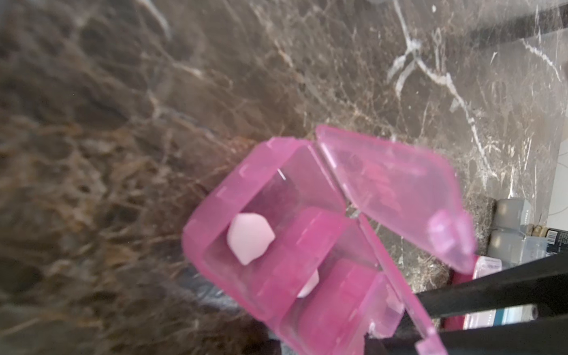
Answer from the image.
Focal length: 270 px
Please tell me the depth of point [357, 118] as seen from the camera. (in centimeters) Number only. 11.3
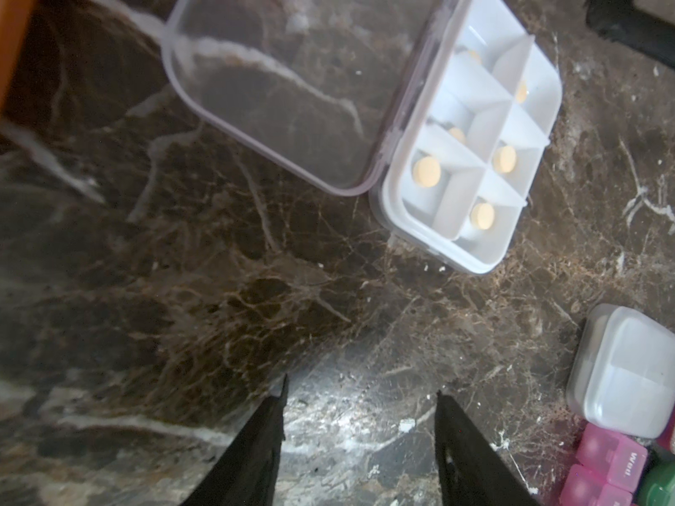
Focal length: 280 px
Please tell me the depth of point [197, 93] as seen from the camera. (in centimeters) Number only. 9.0
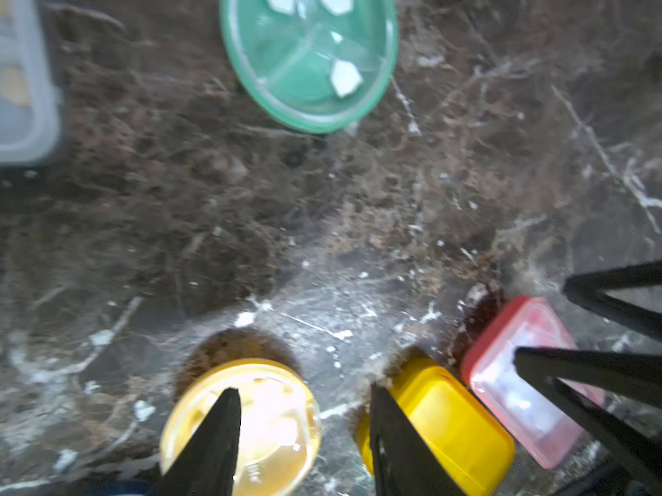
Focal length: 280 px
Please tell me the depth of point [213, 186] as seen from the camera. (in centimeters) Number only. 12.4
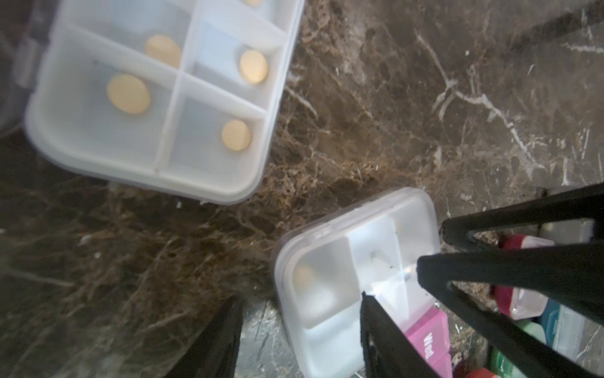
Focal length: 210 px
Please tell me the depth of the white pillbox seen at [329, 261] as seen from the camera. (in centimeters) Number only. 9.5
